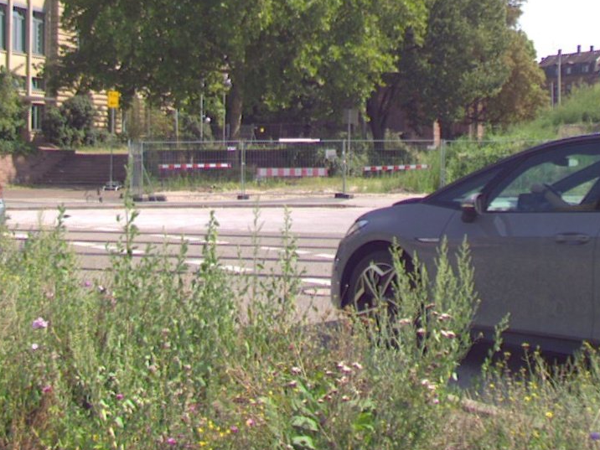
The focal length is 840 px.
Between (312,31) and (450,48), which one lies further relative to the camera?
(450,48)

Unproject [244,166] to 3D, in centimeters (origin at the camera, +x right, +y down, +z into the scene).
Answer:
(-293, -303, 4414)

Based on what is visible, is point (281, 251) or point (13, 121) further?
point (13, 121)

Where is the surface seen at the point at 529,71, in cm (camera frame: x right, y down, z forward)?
(1978, -1285, 7122)

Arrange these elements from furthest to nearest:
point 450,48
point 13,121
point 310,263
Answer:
point 450,48 → point 13,121 → point 310,263

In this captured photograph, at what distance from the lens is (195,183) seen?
38.7m

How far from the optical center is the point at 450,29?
153ft

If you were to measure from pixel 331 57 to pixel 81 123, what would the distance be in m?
21.1

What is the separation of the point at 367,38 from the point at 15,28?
24391mm

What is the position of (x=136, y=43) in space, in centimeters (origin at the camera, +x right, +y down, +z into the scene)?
(-713, -766, 3582)

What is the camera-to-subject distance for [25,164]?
115 ft

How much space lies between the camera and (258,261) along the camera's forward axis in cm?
1200

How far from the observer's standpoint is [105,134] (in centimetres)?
5890

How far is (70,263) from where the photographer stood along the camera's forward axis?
38.7 ft

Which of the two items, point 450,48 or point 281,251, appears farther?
point 450,48

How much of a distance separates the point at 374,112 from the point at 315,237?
3680 cm

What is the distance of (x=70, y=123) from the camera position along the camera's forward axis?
171 feet

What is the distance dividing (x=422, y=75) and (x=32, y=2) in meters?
25.3

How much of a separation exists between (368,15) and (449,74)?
8687 mm

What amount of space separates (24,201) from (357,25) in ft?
93.9

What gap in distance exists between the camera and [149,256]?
12.5 m

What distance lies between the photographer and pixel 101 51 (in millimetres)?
36826

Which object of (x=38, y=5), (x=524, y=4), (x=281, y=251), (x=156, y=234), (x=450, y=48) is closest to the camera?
(x=281, y=251)
